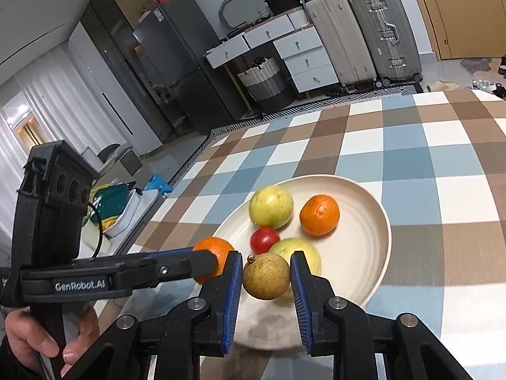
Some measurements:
object width the orange seen at (319, 216) (mm): 43
the red tomato seen at (261, 240) vs the plate seen at (354, 253) closest: plate
